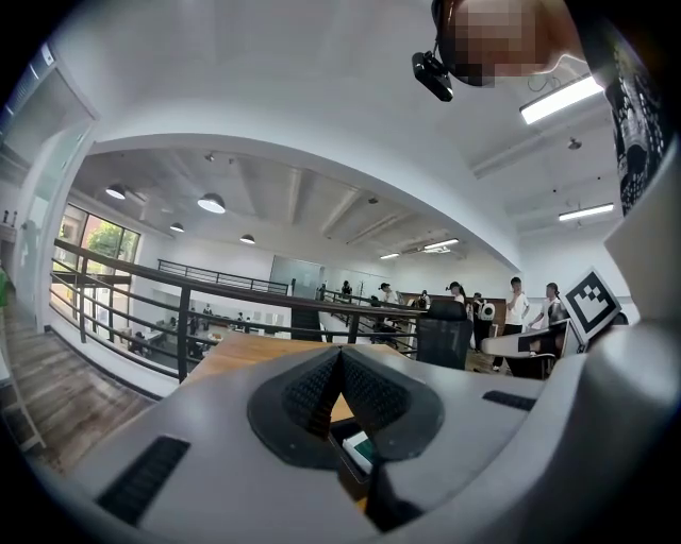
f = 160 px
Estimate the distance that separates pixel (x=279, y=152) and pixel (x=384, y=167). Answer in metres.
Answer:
The distance is about 0.965 metres.
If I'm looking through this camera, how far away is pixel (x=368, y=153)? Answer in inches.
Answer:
It's about 52.2 inches away.
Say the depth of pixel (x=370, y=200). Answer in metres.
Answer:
Estimated at 2.847 metres.
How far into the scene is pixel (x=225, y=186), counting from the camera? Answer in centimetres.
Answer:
Somewhere near 383.5 centimetres.
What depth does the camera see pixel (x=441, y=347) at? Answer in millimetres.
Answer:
Maybe 1082 millimetres.
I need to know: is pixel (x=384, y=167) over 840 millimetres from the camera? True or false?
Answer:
True
